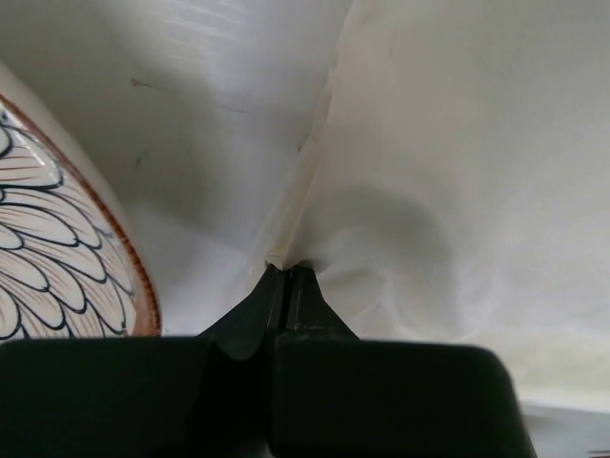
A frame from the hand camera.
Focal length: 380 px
**Question:** So how far away from us is the surface at (466, 253) in this picture? [millimeters] Use a full sentence.
**Answer:** The depth of the surface at (466, 253) is 140 mm.

**Question:** How far away from the viewer does the surface at (334, 302) sit? [millimeters] Use a full sentence.
**Answer:** The distance between the camera and the surface at (334, 302) comes out to 161 mm.

**Question:** Distance, the surface at (384, 302) to the surface at (466, 253)? [millimeters] Use a full sentence.
**Answer:** Measured point to point, the surface at (384, 302) and the surface at (466, 253) are 40 mm apart.

**Question:** How far away from the viewer does the surface at (384, 302) sit? [millimeters] Use a full sentence.
**Answer:** The distance between the lens and the surface at (384, 302) is 161 mm.

**Question:** Let me know the depth of the surface at (169, 151). [millimeters] Use a full sentence.
**Answer:** The photo places the surface at (169, 151) at a depth of 112 mm.

**Question:** Relative to the camera, is the surface at (297, 220) nearer than the surface at (316, 320)?
**Answer:** no

